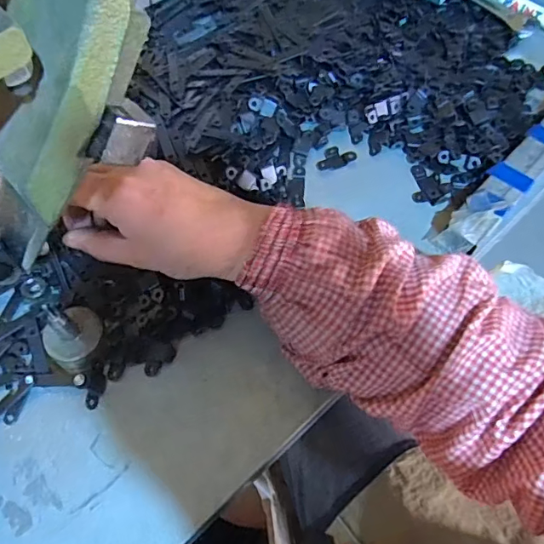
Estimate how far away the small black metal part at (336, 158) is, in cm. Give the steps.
Opposite edges: (315, 165), (356, 155)
Real size ≈ 3.6 cm
Apparent size = √((356 - 315)² + (165 - 155)²) = 42 px
Focal length ≈ 500 px
Distance = focal length · real size / apparent size = 500 · 3.6 / 42 = 42.9 cm
